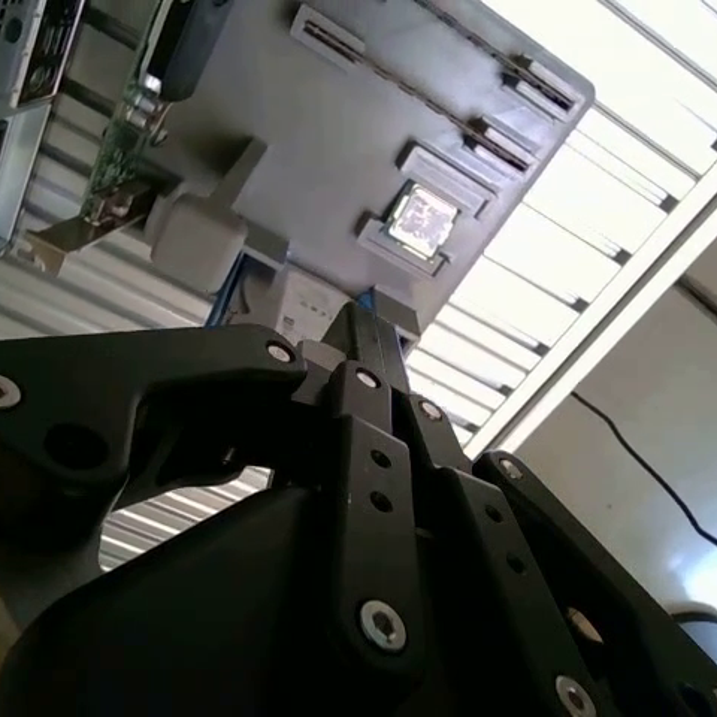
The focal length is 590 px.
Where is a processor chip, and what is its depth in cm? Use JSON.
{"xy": [423, 217], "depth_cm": 34.5}
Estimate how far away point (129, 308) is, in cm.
39.6
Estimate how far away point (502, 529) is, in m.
0.089
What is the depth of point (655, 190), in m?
0.350
